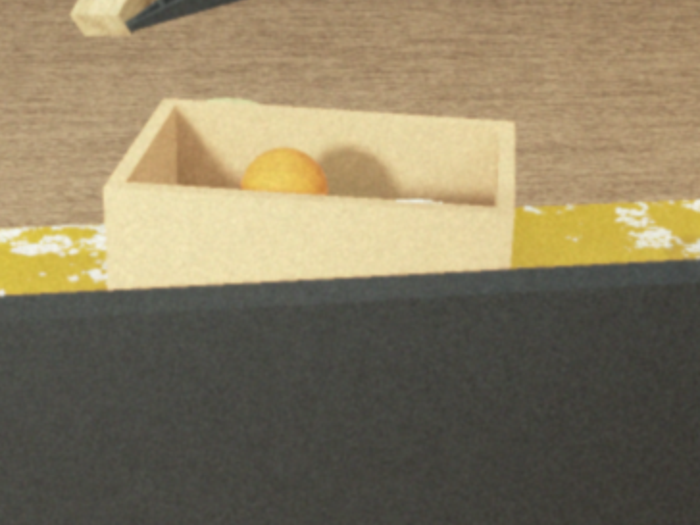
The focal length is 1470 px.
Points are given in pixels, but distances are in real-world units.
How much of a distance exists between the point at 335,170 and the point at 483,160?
0.419 ft

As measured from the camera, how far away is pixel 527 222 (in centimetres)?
147.7

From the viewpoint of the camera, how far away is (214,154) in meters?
1.274

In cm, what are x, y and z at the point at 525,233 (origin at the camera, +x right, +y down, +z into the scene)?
(17.4, -2.9, 145.1)

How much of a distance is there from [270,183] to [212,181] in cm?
17.5

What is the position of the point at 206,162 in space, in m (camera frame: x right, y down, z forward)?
(-0.123, -0.086, 1.277)

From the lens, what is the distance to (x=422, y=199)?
4.169 ft

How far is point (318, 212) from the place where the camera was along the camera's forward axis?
108.1 cm

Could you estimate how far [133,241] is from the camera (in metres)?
1.106

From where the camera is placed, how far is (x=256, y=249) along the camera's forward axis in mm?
1099

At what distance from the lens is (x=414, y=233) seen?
3.543 feet

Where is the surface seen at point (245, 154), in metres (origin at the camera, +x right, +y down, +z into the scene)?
(-0.090, -0.092, 1.271)

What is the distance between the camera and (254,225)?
109.1 centimetres

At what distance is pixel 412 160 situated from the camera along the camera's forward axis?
125.7 centimetres
